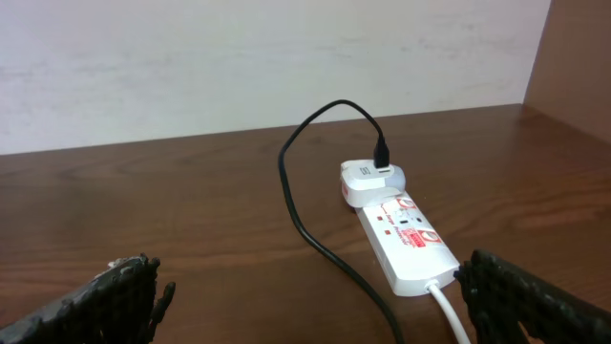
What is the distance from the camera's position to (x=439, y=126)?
588mm

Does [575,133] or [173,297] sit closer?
[173,297]

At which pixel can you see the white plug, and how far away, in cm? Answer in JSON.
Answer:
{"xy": [375, 180], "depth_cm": 34.3}

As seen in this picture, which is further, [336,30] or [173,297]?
[336,30]

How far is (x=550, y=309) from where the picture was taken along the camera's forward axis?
0.061 meters

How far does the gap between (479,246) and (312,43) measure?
42.5 cm

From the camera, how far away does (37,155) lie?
583mm

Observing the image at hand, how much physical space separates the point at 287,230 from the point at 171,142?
1.164 feet

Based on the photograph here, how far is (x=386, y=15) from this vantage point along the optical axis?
55.4 cm

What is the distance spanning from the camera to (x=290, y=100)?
0.608 metres

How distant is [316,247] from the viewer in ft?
1.095

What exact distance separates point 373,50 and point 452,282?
44.6 cm

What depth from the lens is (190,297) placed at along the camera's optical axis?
11.46 inches

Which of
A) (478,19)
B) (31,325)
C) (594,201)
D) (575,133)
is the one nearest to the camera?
(31,325)

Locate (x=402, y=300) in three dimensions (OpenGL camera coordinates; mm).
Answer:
(89, -115, -274)

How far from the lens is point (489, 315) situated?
8.3 centimetres

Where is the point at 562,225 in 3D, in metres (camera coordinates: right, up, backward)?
(0.295, -0.062, -0.347)

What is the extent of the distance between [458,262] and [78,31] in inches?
24.89
